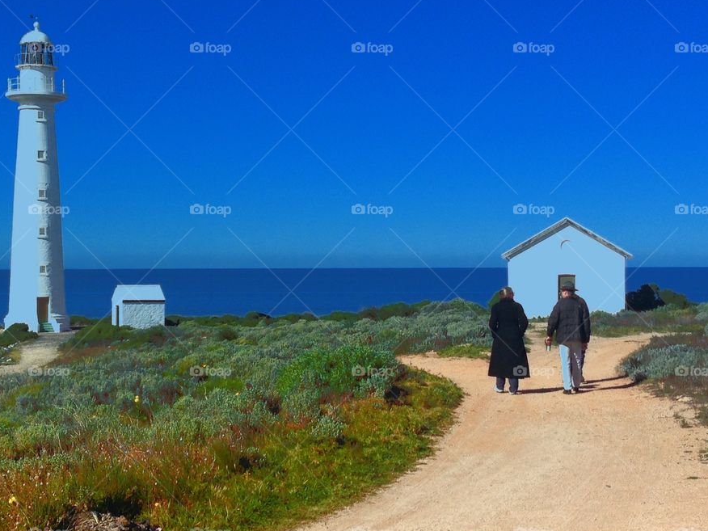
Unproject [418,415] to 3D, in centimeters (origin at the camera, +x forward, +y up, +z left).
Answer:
(1108, -208, -89)

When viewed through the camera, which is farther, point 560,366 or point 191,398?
point 560,366

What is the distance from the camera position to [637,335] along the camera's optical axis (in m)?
23.6

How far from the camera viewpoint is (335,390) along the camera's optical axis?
11804mm

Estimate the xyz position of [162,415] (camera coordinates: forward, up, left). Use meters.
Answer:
(11.12, -2.09, 2.66)

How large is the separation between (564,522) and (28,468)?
17.2 ft

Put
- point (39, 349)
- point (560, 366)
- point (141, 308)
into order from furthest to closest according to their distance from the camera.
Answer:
point (141, 308), point (39, 349), point (560, 366)

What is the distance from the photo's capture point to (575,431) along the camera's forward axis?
34.3 feet

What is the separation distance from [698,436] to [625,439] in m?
0.90

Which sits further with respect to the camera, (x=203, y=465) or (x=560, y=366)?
(x=560, y=366)

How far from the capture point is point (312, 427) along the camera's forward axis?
32.1ft

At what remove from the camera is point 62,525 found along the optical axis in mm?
6763

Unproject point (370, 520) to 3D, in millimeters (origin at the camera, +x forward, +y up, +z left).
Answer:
(7310, -2323, -151)

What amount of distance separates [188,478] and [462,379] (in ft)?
26.8

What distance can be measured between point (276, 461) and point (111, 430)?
8.34 ft

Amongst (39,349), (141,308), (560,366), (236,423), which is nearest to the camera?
(236,423)

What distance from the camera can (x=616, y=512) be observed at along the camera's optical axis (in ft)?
23.9

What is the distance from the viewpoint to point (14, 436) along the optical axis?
10366mm

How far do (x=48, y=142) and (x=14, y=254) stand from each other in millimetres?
5497

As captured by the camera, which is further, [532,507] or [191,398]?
[191,398]

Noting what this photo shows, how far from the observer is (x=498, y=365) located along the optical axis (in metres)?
13.3

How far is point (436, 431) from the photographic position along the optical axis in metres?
10.6

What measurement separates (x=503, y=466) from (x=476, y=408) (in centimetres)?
322
